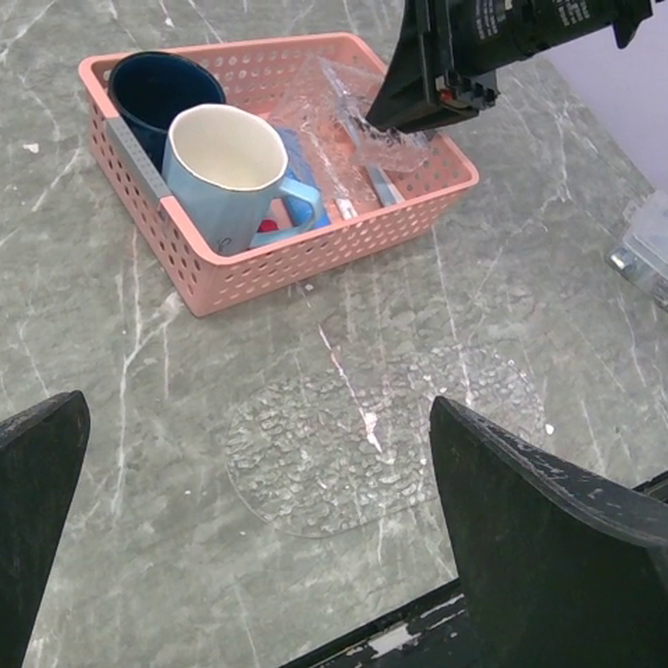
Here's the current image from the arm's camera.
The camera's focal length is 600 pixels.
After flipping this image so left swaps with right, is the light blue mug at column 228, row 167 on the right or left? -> right
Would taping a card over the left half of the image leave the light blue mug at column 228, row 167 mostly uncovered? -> no
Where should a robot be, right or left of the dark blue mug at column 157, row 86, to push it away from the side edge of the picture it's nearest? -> left
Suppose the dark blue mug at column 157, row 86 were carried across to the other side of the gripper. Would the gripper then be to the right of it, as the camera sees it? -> no
